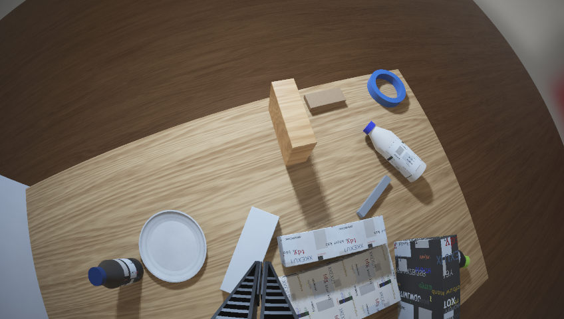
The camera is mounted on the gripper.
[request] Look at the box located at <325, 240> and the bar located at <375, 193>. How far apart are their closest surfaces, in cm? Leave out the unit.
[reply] 0.5
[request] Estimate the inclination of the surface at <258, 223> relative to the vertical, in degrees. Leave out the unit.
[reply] 90
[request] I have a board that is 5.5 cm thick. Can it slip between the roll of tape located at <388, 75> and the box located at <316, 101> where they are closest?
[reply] Yes
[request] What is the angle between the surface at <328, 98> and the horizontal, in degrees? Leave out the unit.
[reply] 0
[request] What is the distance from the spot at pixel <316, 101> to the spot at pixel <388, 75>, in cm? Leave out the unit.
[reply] 22.7
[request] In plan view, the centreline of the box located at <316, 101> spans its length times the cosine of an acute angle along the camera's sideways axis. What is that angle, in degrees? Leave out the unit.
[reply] 20
